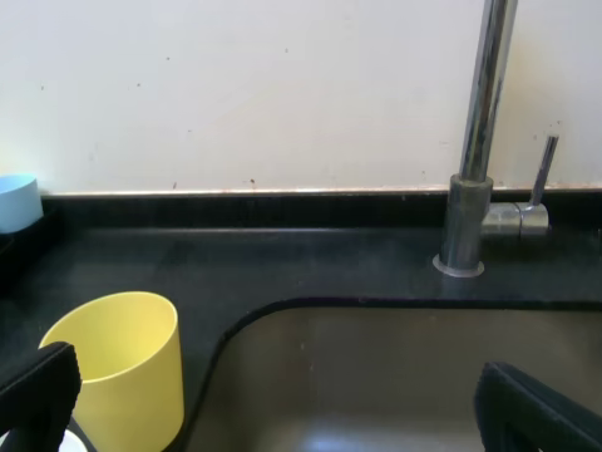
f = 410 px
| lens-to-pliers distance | No pliers in this image. |
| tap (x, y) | [479, 150] |
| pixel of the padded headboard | Not in frame. |
